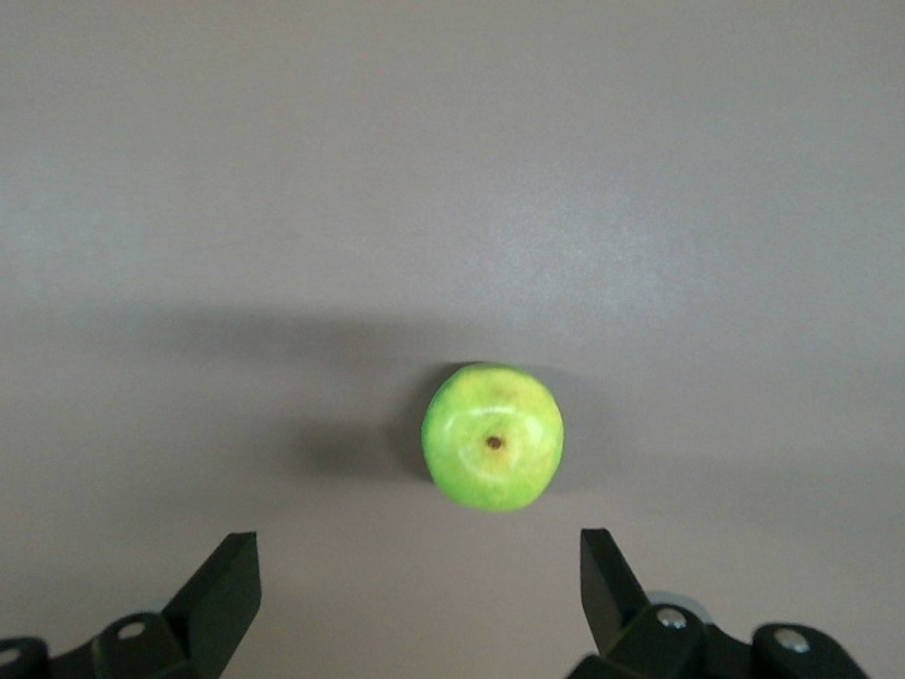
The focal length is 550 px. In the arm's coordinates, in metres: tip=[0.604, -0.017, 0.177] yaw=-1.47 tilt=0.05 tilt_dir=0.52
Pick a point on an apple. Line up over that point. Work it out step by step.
Apple: pixel (491, 430)
Spot straight below the gripper: (437, 442)
Offset right in the image ≈ 0.027 m
Offset up in the image ≈ 0.005 m
Image right, in the arm's axes = (cos(yaw), sin(yaw)) = (cos(-1.47), sin(-1.47)) = (0.101, -0.995)
Image up, in the arm's axes = (-sin(yaw), cos(yaw)) = (0.995, 0.101)
Move = offset right * image right + offset up * image up = 0.027 * (0.101, -0.995) + 0.005 * (0.995, 0.101) = (0.008, -0.026) m
Goal = tip + move = (0.604, -0.017) + (0.008, -0.026) = (0.612, -0.043) m
Distance to move = sqrt(0.008^2 + (-0.026)^2) = 0.027 m
Lined up to begin with (within 0.02 m)? 0.027 >= 0.02, so no
